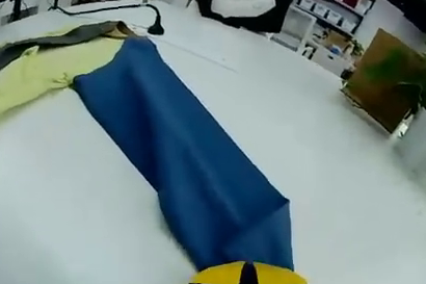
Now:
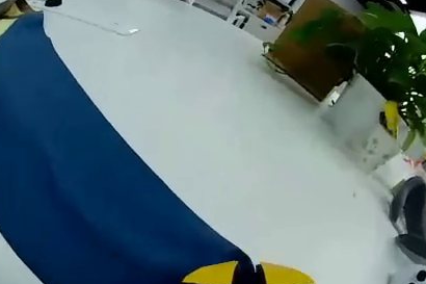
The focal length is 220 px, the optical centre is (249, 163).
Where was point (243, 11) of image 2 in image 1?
[311, 42]
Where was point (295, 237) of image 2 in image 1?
[379, 234]
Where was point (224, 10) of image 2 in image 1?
[295, 42]
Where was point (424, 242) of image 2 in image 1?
out of view
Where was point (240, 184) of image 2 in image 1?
[343, 193]
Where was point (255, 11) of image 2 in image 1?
[321, 42]
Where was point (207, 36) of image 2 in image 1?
[294, 73]
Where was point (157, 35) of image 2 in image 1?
[258, 72]
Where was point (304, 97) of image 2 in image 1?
[377, 129]
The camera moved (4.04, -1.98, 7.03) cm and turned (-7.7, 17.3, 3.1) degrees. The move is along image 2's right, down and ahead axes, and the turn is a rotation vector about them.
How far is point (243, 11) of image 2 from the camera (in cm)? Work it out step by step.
In image 1: (311, 42)
Lens distortion: too large to triangulate
Estimated depth ≈ 215.3 cm
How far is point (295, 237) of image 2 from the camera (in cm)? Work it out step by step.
In image 1: (379, 234)
Lens distortion: too large to triangulate
Estimated depth ≈ 17.2 cm
